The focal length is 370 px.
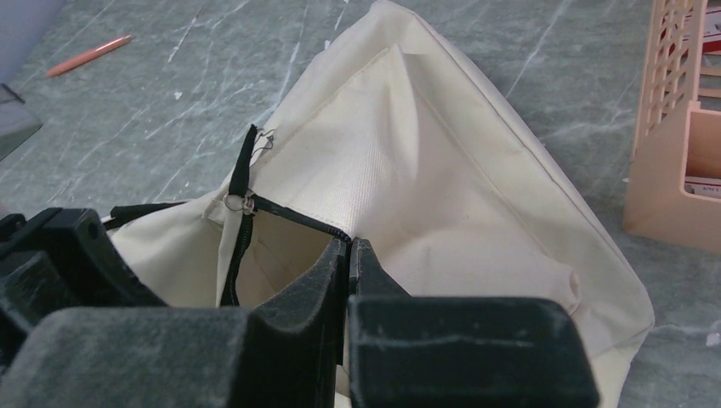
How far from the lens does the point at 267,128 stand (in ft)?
0.802

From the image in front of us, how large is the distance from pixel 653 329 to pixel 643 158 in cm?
13.5

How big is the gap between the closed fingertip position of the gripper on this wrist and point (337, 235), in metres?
0.033

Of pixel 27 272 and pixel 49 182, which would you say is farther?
pixel 49 182

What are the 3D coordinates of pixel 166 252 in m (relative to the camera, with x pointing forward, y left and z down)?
(0.236, 0.130, 0.033)

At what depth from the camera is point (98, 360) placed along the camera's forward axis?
3.2 centimetres

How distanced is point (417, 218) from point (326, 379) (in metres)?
0.179

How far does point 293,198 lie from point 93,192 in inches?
15.24

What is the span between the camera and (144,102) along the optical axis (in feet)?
1.594

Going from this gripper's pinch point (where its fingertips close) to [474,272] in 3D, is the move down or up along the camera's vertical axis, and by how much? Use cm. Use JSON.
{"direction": "down", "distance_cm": 2.7}

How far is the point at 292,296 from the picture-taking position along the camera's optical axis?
0.088m

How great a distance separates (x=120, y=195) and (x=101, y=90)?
18.3 centimetres

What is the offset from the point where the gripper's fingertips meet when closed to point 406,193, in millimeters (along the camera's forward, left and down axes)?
(67, -29, -24)

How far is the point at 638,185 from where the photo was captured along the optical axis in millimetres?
297

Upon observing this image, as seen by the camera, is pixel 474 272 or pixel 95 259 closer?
pixel 95 259

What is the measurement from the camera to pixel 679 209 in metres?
0.243

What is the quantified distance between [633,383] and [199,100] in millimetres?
524

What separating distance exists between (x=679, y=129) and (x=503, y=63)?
18.3cm

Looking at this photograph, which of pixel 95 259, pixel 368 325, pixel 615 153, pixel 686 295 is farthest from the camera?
pixel 615 153

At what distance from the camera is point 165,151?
44.8 cm

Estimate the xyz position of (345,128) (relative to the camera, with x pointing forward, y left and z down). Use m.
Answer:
(0.224, 0.013, -0.044)

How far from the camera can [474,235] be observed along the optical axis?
25.4cm

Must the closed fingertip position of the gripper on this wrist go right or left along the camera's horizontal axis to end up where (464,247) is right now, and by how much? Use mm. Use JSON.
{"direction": "right", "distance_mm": 71}

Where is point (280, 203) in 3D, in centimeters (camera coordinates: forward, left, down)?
(20.3, 4.8, 0.1)

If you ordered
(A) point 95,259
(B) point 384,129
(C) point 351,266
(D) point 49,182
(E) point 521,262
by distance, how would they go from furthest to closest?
1. (D) point 49,182
2. (E) point 521,262
3. (B) point 384,129
4. (A) point 95,259
5. (C) point 351,266

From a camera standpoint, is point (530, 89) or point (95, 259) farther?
point (530, 89)

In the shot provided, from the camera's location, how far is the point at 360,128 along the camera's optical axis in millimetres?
220
